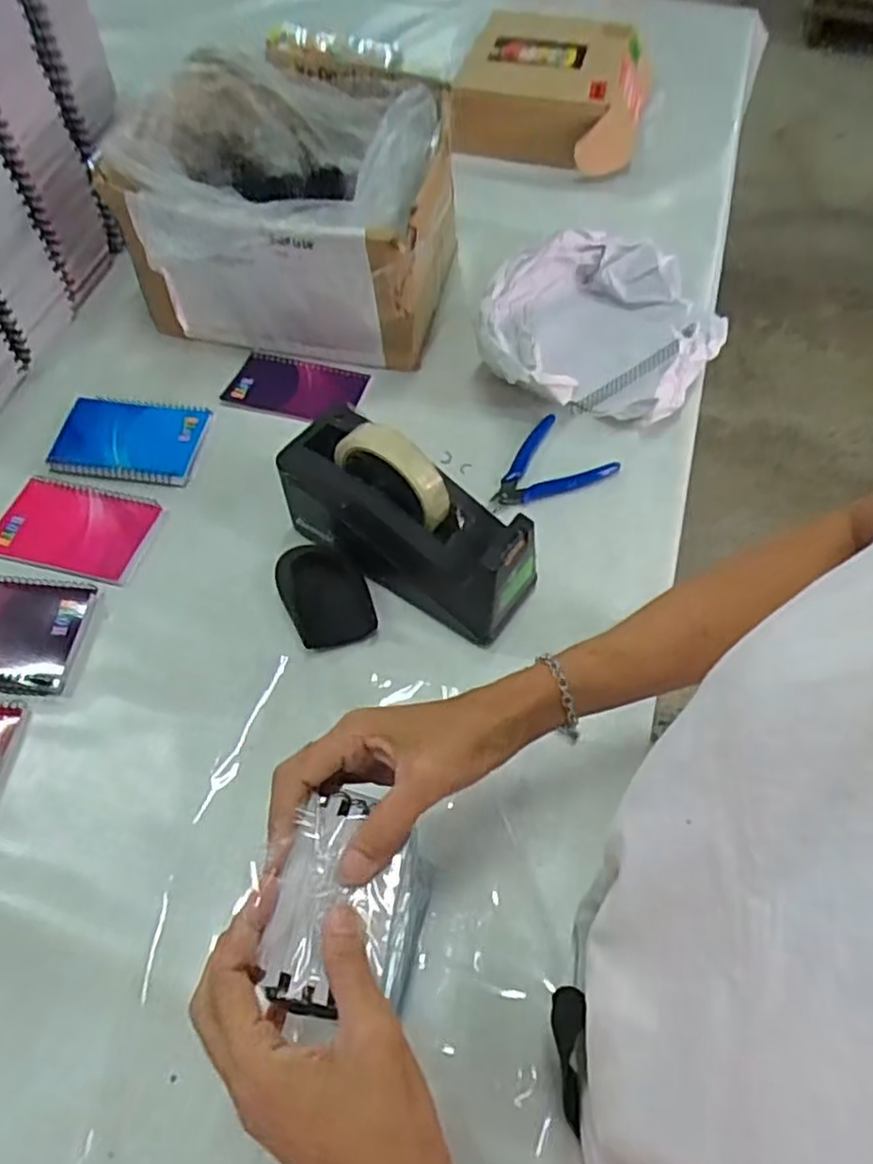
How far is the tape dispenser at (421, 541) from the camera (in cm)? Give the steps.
Endpoints: (290, 442), (526, 599)
Actual size: about 21.7 cm
Apparent size = sqrt((526 - 290)^2 + (599 - 442)^2) = 283 px
Focal length: about 710 px
Distance = focal length * actual size / apparent size = 710 * 21.7 / 283 = 54.4 cm
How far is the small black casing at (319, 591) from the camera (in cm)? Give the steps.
Endpoints: (300, 545), (350, 645)
Actual size: about 8.8 cm
Apparent size = sqrt((350 - 300)^2 + (645 - 545)^2) = 112 px
Distance = focal length * actual size / apparent size = 710 * 8.8 / 112 = 55.8 cm
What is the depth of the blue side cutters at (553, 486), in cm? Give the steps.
Endpoints: (556, 416), (492, 503)
Actual size: about 9.7 cm
Apparent size = sqrt((556 - 492)^2 + (503 - 416)^2) = 108 px
Distance = focal length * actual size / apparent size = 710 * 9.7 / 108 = 63.8 cm
